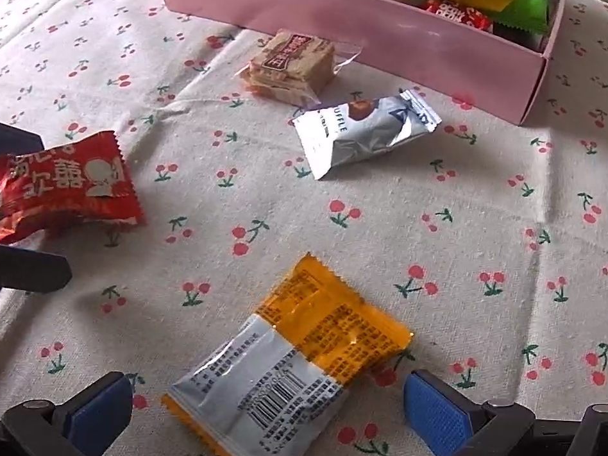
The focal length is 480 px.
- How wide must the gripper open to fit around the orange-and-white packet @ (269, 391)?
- About 1.7 inches.
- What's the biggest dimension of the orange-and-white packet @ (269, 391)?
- It's 2.8 inches long.
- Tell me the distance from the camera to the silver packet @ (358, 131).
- Roughly 8.0 inches from the viewpoint.
